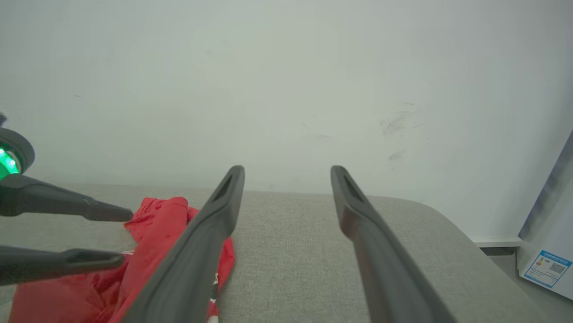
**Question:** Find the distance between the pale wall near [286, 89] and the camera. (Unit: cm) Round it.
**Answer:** 55 centimetres

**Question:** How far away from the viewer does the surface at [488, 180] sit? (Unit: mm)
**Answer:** 644 millimetres

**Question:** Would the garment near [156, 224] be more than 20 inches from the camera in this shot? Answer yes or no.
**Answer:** No

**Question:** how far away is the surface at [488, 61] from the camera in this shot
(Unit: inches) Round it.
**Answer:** 20 inches

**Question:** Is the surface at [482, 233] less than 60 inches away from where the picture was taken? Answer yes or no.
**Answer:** Yes

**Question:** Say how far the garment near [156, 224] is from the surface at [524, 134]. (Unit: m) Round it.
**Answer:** 0.90 metres

